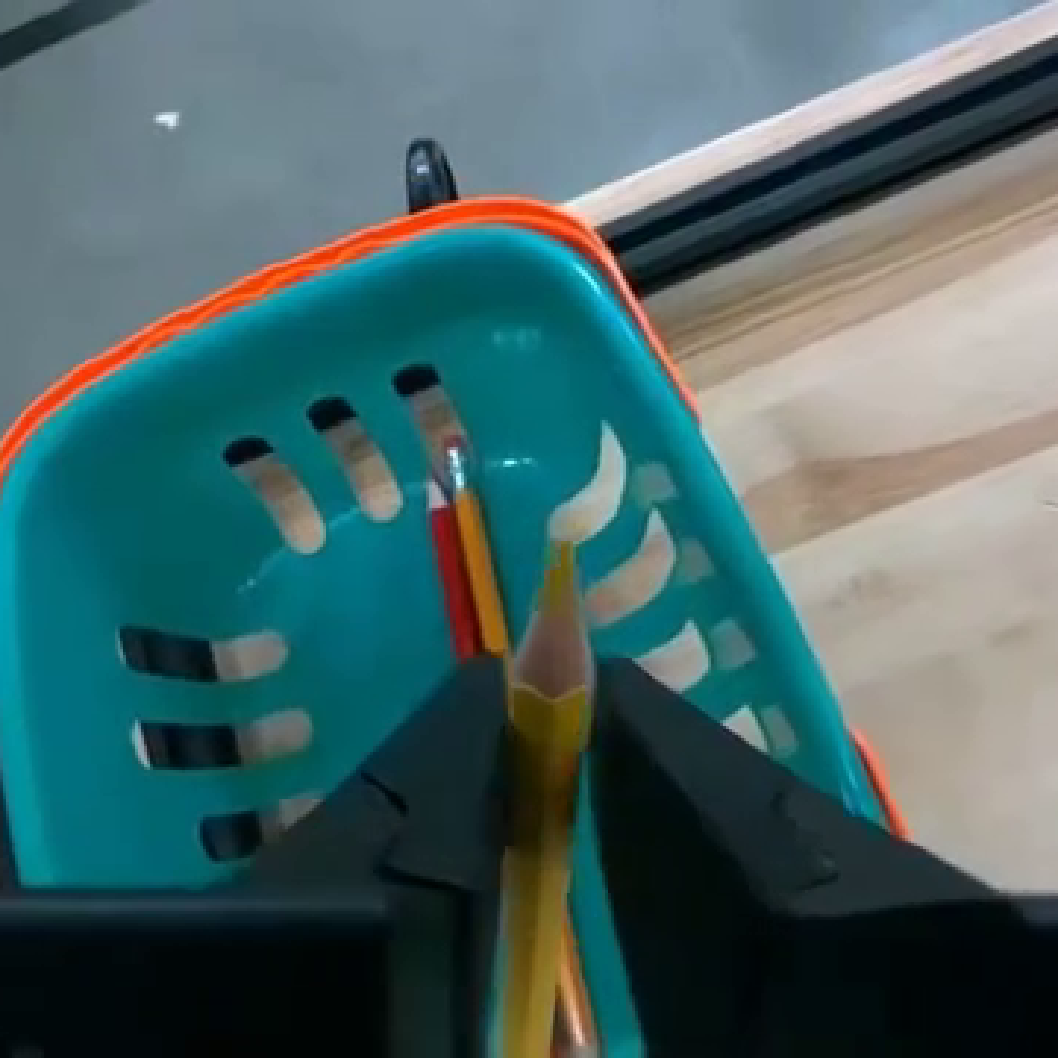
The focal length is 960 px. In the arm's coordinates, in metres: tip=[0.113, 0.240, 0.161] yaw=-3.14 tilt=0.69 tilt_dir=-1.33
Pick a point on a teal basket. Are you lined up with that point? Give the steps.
Teal basket: at (136, 542)
Spot straight below the gripper: (561, 703)
Offset right in the image ≈ -0.128 m
Offset up in the image ≈ 0.063 m
Image right, in the arm's axes = (cos(yaw), sin(yaw)) = (cos(-3.14), sin(-3.14)) = (-1.000, -0.002)
Image up, in the arm's axes = (-sin(yaw), cos(yaw)) = (0.002, -1.000)
Move = offset right × image right + offset up × image up = -0.128 × (-1.000, -0.002) + 0.063 × (0.002, -1.000) = (0.128, -0.063) m
Target = tip + move = (0.113, 0.240) + (0.128, -0.063) = (0.241, 0.177) m
Length of the move = √(0.128² + (-0.063)²) = 0.143 m
Lined up (within 0.02 m)? 0.143 ≥ 0.02, so no
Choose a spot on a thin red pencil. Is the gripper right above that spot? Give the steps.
Thin red pencil: at (456, 598)
Spot straight below the gripper: (561, 703)
Offset right in the image ≈ -0.049 m
Offset up in the image ≈ 0.057 m
Image right, in the arm's axes = (cos(yaw), sin(yaw)) = (cos(-3.14), sin(-3.14)) = (-1.000, -0.002)
Image up, in the arm's axes = (-sin(yaw), cos(yaw)) = (0.002, -1.000)
Move = offset right × image right + offset up × image up = -0.049 × (-1.000, -0.002) + 0.057 × (0.002, -1.000) = (0.049, -0.057) m
Target = tip + move = (0.113, 0.240) + (0.049, -0.057) = (0.162, 0.183) m
Length of the move = √(0.049² + (-0.057)²) = 0.075 m
Lined up (within 0.02 m)? 0.075 ≥ 0.02, so no
